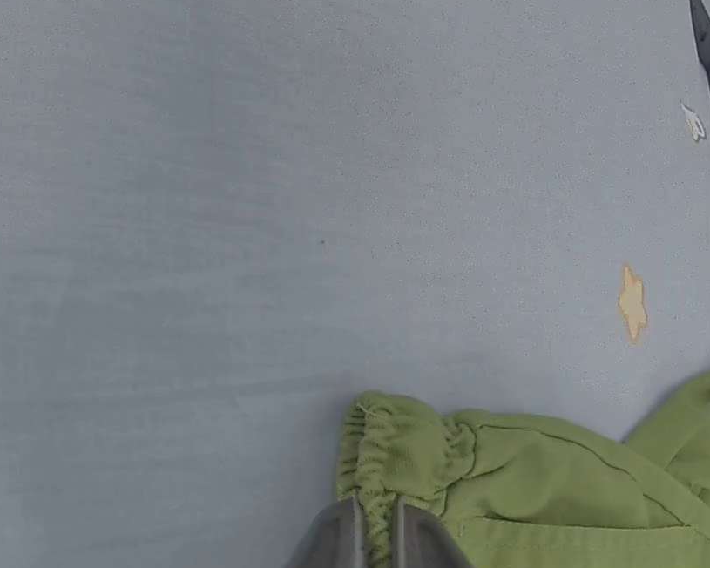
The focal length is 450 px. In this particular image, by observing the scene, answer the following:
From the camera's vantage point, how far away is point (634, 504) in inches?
5.44

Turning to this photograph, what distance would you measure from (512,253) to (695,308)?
0.724 feet

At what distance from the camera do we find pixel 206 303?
8.8 centimetres

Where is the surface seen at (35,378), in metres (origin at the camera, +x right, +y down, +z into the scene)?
(-0.056, 0.017, 0.068)

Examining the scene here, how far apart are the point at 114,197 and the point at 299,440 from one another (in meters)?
0.063

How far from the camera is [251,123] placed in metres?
0.096

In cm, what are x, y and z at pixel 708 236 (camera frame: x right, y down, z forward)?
(28.6, -3.8, 30.3)

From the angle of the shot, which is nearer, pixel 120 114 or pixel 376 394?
pixel 120 114

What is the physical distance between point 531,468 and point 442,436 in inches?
1.49

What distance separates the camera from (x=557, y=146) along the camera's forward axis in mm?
170

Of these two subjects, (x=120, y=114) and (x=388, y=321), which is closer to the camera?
(x=120, y=114)

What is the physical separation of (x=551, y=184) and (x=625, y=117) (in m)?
0.110

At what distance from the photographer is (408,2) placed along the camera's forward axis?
12.9 cm

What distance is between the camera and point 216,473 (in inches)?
3.35

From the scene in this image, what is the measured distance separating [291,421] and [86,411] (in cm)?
4.2

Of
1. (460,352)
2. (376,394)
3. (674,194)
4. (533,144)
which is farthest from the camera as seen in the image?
(674,194)

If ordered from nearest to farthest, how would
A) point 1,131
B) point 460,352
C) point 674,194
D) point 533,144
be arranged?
point 1,131 < point 460,352 < point 533,144 < point 674,194

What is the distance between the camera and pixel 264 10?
0.328ft

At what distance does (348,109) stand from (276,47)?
0.078 ft

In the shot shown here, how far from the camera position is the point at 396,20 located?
125 mm

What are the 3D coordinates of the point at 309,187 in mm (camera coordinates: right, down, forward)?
(-11, -22, 104)

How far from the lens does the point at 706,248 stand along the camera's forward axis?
0.295 m

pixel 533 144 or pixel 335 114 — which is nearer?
pixel 335 114
